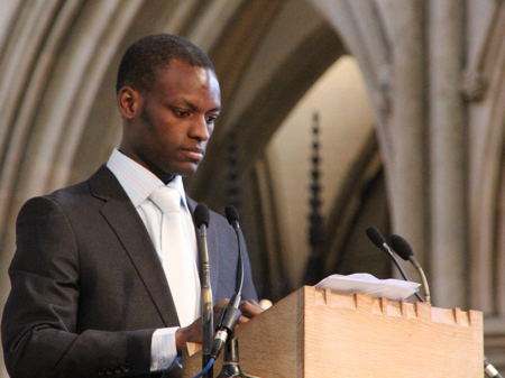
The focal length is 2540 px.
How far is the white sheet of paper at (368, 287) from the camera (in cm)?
557.4
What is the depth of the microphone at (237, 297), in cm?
541.4
